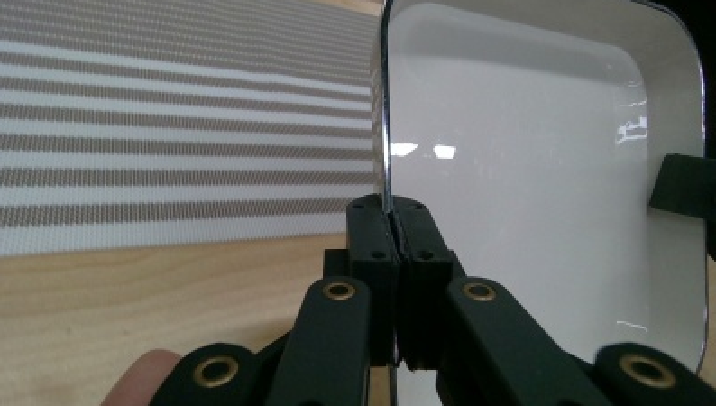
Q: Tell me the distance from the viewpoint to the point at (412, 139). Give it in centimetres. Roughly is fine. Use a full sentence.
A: The point at (412, 139) appears at a camera distance of 14 cm.
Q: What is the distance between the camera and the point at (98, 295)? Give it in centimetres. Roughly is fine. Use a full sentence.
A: The point at (98, 295) sits 16 cm from the camera.
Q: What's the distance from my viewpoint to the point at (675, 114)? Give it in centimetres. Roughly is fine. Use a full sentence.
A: The point at (675, 114) lies at roughly 17 cm from the camera.
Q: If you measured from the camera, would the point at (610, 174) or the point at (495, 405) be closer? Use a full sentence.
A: In the comparison between the point at (610, 174) and the point at (495, 405), the closer to the camera is the point at (495, 405).
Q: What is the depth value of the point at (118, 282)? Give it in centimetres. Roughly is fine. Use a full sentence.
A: Measured from the camera, the point at (118, 282) is 17 cm away.
